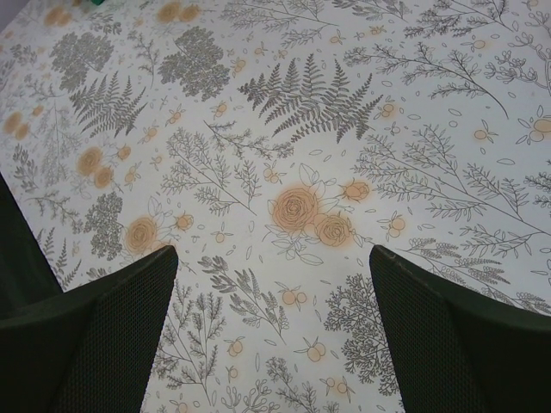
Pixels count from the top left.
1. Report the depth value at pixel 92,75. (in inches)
roughly 19 in
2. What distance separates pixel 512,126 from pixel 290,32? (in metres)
roughly 0.24 m
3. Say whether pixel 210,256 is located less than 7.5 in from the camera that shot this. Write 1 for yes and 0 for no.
0
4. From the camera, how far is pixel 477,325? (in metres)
roughly 0.07 m
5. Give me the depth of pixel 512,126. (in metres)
roughly 0.26 m
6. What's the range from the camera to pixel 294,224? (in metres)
roughly 0.30 m
